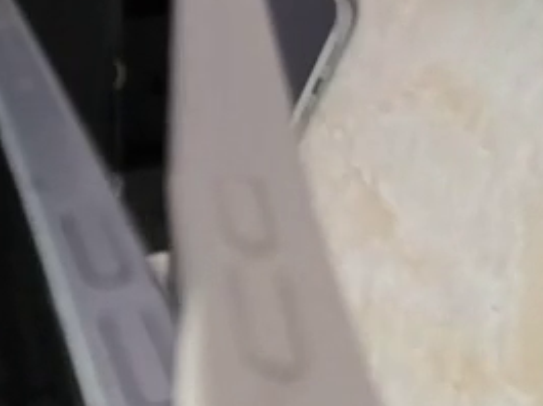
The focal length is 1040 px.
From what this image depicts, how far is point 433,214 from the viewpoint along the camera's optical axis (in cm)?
33.4

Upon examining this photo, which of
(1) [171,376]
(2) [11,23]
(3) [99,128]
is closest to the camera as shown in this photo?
(1) [171,376]

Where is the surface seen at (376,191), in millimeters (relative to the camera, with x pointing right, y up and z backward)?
(38, 4, -377)

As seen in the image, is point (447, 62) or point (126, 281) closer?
point (126, 281)

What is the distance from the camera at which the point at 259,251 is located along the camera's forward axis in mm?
70

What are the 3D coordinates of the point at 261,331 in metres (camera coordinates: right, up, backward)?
(-0.001, -0.008, -0.063)

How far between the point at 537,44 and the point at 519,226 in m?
0.054

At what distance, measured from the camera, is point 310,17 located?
0.457m

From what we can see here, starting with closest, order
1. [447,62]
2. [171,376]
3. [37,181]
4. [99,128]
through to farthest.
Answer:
[171,376] < [37,181] < [99,128] < [447,62]

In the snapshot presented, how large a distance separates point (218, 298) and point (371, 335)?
0.291 m

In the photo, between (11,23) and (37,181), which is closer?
(37,181)

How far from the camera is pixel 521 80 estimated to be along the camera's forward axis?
0.303 metres

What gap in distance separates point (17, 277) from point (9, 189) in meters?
0.010

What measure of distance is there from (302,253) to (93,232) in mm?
17

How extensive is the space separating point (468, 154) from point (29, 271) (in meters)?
0.231

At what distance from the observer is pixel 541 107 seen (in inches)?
11.46

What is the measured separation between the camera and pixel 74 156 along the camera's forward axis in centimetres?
8.8

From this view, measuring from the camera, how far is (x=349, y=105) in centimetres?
41.7

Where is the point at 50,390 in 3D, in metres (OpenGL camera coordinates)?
(-0.022, -0.019, -0.105)

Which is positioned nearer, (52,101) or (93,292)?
(93,292)

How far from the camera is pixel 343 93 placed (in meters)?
0.425

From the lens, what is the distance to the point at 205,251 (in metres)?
0.070
